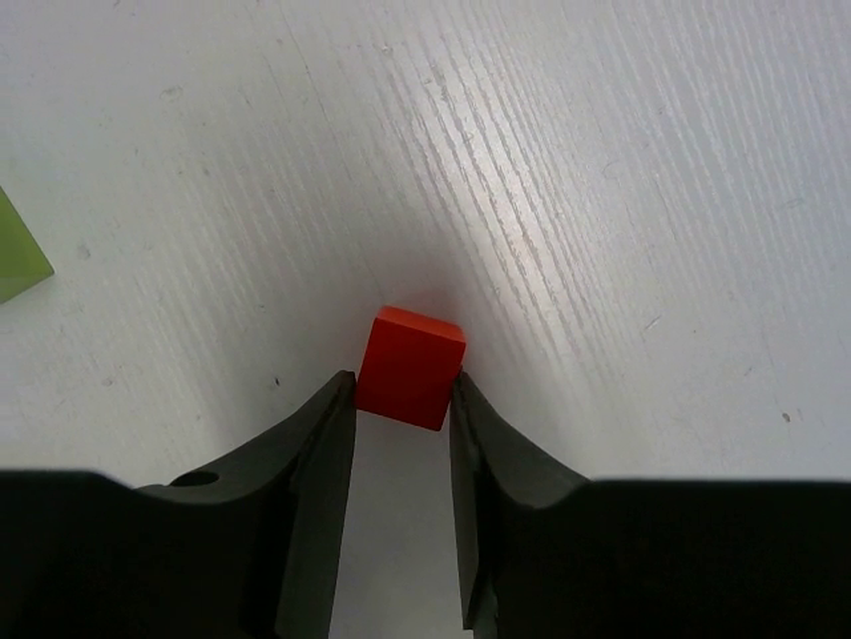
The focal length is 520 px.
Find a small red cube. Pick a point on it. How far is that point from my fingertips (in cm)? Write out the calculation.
Where the fingertips would meet: pixel (403, 385), depth ≈ 14.9 cm
Small red cube: pixel (415, 352), depth ≈ 13.5 cm
Ahead = object depth - fingertip depth = 13.5 - 14.9 = -1.4 cm
Right of the fingertips ≈ 0.4 cm
Down from the fingertips ≈ -1.0 cm
Total distance = √(ahead² + right² + down²) = √((-1.4)² + 0.4² + (-1.0)²) = 1.8 cm
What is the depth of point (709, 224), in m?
0.152
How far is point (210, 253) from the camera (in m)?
0.157
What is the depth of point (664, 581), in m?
0.031
